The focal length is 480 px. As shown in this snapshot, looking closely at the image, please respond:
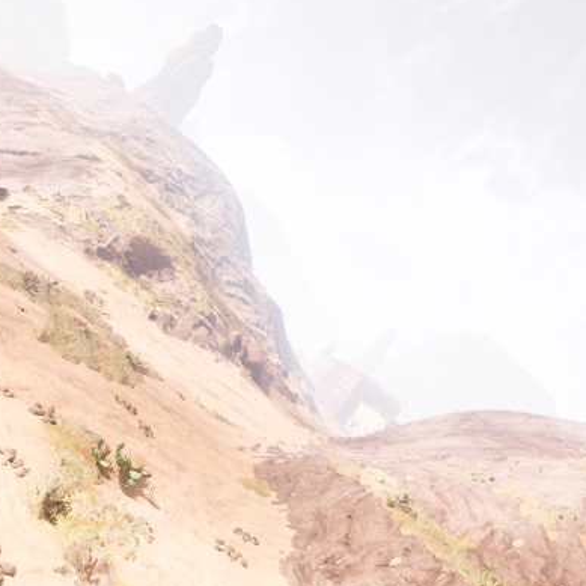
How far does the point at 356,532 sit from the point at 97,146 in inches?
1925

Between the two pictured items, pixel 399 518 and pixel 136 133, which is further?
pixel 136 133

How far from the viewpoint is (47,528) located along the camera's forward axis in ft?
21.9

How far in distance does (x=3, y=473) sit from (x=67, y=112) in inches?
2603

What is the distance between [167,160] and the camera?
67.2 meters

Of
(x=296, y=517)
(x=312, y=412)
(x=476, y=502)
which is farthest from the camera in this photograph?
(x=312, y=412)

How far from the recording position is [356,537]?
12.8 m

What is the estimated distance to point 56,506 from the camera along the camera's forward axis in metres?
7.06

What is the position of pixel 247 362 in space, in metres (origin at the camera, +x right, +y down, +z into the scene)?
(-4.49, 6.22, 46.21)

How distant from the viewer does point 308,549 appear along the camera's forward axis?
39.7ft

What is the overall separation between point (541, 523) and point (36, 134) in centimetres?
5083

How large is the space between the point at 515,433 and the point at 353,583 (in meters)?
25.0

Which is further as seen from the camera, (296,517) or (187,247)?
(187,247)

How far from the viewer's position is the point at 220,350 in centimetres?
4082

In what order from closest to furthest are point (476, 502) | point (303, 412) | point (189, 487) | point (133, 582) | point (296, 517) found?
point (133, 582) → point (189, 487) → point (296, 517) → point (476, 502) → point (303, 412)

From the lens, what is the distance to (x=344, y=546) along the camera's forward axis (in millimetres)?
12496

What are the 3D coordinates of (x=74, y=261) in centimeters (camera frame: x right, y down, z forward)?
(-1333, -198, 2800)

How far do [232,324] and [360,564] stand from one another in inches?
1589

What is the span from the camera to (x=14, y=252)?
828 inches

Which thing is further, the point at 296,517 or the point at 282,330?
the point at 282,330

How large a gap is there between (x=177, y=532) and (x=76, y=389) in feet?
15.1

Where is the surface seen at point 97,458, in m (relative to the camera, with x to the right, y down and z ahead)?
(-3.70, 3.04, 9.12)

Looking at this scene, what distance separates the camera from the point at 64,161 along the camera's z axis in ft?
138
